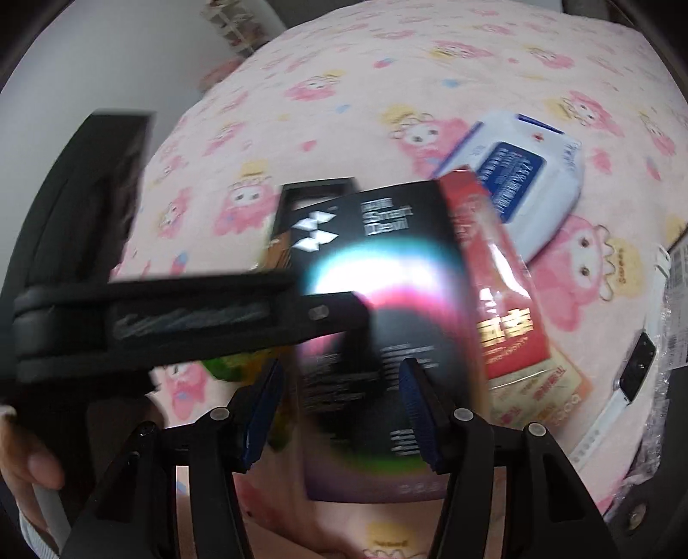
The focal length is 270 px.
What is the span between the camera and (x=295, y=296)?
61 millimetres

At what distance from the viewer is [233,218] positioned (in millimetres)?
236

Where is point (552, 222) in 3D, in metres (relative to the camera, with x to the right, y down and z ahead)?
(0.135, -0.045, 0.124)

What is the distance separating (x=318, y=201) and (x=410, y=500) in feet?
0.714

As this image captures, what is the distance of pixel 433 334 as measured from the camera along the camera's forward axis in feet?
0.390

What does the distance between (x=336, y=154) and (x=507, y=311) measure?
0.649 feet

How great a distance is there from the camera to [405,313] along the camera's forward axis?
125 mm

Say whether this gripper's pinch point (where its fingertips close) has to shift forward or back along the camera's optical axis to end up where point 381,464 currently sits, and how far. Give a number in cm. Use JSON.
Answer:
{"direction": "back", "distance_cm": 2.4}

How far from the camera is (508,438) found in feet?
0.208

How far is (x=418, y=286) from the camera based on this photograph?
128mm

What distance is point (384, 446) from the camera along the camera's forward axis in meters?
0.108

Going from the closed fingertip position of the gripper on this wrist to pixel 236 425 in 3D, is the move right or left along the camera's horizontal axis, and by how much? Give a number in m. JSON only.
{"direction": "left", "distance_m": 0.034}

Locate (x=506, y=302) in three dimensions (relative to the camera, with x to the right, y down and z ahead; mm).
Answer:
(92, 5, 126)

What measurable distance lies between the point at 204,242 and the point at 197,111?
0.564 metres

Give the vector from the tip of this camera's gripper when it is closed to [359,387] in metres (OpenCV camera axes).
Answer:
(0.008, 0.008, -0.009)

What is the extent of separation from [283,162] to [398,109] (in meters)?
0.133

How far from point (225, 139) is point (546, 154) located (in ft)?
1.299

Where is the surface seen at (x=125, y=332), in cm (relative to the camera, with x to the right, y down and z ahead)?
(-3.7, 0.7, 3.4)

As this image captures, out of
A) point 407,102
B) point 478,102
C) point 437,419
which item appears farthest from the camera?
point 407,102

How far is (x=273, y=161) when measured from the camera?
0.252 meters

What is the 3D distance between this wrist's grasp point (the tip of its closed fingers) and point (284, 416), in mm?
57

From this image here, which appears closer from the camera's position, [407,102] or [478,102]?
[478,102]

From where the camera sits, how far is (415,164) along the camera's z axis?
0.193 meters

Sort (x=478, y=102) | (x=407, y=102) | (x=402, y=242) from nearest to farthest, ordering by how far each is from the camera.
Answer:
(x=402, y=242) → (x=478, y=102) → (x=407, y=102)

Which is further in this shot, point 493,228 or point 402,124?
point 402,124

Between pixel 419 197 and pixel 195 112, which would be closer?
pixel 419 197

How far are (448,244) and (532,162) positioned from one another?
10.6 centimetres
